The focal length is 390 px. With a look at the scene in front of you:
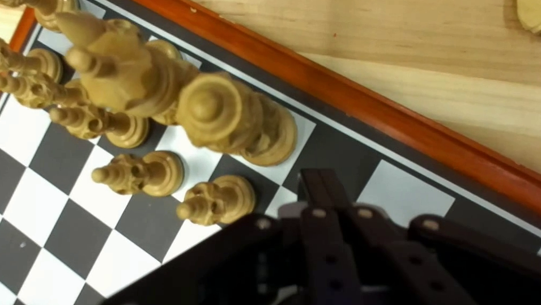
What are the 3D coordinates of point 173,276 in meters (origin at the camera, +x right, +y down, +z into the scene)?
(-0.024, 0.030, 0.094)

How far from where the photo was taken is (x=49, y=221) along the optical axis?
0.255 metres

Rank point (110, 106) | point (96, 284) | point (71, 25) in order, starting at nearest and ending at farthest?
point (110, 106) < point (71, 25) < point (96, 284)

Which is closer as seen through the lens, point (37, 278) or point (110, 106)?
point (110, 106)

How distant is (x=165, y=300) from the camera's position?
8.6 cm

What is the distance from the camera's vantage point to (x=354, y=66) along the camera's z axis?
0.238m

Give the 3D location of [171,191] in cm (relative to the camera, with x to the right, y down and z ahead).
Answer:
(-6.0, 2.4, 23.4)

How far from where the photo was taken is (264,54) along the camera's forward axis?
0.234m

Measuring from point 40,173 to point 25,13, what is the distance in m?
0.119

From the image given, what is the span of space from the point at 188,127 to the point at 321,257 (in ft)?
0.198

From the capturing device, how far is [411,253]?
101mm

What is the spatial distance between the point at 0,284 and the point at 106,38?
22.5 cm

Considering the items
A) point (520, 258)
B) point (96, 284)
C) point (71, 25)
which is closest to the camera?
point (520, 258)

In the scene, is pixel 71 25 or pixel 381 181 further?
pixel 381 181

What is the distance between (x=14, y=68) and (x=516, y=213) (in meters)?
0.290

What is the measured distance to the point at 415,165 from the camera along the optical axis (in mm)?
210

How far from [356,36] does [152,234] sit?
17.4cm

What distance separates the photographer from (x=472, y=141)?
0.211 m

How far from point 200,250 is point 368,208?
0.191 ft

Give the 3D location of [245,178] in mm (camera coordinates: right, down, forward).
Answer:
(-15, 15, 227)

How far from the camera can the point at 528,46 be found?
219 millimetres

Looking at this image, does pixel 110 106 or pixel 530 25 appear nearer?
pixel 110 106

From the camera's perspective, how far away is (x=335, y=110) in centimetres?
22.1
